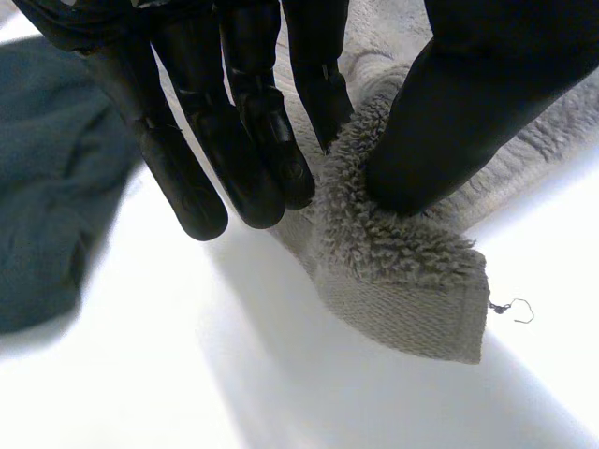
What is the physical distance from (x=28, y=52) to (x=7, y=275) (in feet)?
0.674

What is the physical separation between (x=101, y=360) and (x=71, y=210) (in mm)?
95

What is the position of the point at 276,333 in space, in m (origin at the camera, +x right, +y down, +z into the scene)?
(-0.013, 0.058, 0.201)

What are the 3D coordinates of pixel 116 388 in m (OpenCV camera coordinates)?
(-0.103, 0.091, 0.205)

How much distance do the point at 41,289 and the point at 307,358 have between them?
6.30 inches

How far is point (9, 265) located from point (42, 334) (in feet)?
0.153

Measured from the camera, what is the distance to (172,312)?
215 mm

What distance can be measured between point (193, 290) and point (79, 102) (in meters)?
0.174

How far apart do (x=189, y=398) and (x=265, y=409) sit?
43 millimetres

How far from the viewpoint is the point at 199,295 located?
21.6 cm

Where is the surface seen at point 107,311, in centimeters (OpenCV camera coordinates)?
(-11.7, 5.1, 22.2)

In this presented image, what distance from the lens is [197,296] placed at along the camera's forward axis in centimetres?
21.6

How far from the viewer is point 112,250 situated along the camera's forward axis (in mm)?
237

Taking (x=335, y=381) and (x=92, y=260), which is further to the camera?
(x=92, y=260)

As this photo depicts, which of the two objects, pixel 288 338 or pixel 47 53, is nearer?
pixel 288 338

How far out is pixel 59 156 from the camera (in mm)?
240

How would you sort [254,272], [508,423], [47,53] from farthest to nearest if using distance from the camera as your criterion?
[47,53] > [254,272] > [508,423]

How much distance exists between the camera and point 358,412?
0.181 m

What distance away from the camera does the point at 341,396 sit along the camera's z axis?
185 mm

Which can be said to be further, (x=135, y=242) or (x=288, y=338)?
(x=135, y=242)

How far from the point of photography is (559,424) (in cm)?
16.7

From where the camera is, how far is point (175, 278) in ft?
0.731

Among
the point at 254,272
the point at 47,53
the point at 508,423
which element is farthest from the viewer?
the point at 47,53
